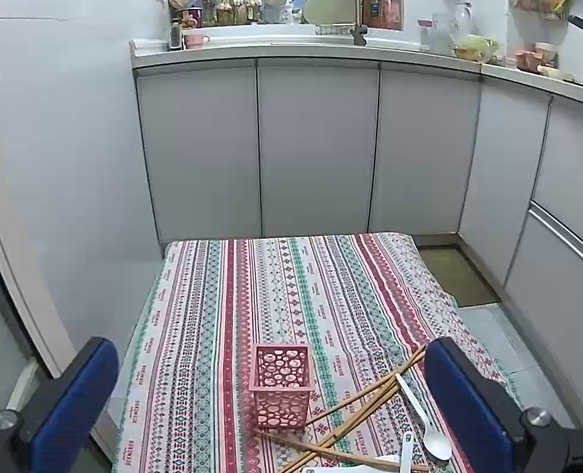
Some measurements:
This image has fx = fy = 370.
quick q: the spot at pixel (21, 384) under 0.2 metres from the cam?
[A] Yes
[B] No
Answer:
[B]
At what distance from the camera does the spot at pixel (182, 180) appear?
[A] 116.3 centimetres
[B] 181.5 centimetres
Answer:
[A]
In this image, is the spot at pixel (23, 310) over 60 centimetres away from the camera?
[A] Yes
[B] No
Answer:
[B]
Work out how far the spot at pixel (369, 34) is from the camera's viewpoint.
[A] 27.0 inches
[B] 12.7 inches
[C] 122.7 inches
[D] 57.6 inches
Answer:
[D]
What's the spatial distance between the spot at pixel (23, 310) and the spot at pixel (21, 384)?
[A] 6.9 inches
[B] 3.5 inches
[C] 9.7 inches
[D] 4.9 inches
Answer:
[B]
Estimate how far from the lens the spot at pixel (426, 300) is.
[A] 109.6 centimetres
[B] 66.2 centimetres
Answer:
[B]
